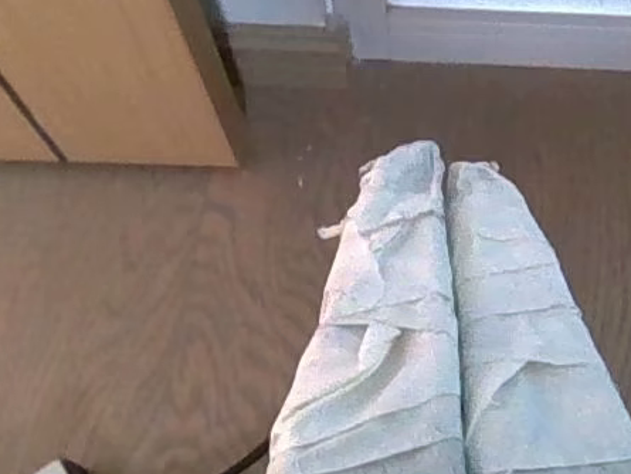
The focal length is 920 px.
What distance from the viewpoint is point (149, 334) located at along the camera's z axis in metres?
0.773

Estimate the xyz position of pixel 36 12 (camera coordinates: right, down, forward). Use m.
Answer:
(-0.185, -0.150, 0.615)

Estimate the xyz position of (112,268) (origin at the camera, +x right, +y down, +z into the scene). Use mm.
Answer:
(-174, 27, 801)

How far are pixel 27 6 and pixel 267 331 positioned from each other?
315mm

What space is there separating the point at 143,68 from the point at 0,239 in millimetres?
251

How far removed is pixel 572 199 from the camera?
2.574 ft

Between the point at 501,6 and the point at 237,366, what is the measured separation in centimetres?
38.2

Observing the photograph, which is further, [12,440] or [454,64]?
[454,64]

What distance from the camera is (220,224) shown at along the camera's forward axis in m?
0.809

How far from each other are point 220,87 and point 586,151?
0.324 metres

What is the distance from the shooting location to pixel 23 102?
0.733 metres

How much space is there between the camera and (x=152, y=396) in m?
0.751

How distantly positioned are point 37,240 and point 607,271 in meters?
0.492

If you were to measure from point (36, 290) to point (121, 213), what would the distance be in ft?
0.321

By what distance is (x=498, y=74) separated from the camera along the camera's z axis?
0.845 meters

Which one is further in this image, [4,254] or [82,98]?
[4,254]

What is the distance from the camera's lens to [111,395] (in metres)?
0.756

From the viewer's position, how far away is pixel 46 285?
31.53 inches

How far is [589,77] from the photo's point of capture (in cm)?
83.3

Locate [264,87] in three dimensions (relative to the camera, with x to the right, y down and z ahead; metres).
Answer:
(-0.047, -0.141, 0.863)
